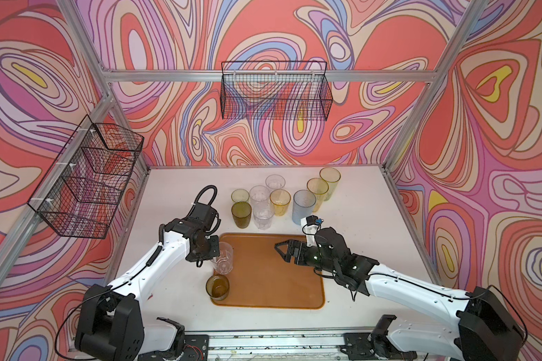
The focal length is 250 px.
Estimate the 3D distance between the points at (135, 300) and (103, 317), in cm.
9.3
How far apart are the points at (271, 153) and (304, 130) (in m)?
0.193
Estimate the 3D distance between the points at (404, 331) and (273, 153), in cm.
84.8
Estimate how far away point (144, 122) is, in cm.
107.6
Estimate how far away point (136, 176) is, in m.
1.215
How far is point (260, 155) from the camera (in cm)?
122.6
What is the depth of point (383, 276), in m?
0.556
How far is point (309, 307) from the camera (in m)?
0.831
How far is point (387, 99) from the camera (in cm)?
101.3
